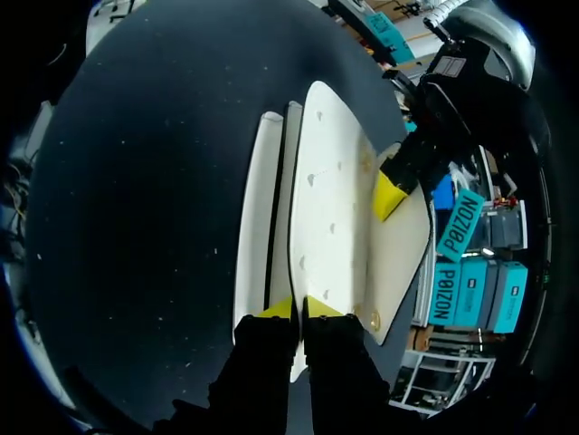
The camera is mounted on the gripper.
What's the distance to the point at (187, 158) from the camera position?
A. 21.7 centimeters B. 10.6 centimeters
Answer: B
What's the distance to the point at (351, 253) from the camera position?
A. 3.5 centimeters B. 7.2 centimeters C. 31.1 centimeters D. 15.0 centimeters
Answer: D
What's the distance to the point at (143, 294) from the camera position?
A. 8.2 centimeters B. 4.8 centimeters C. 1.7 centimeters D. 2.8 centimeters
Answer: A
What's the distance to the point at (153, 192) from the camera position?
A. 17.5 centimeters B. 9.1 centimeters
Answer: B
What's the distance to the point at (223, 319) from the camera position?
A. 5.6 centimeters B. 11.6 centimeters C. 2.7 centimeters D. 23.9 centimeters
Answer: B
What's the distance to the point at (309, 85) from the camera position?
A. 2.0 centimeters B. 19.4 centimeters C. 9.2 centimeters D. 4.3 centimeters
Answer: B
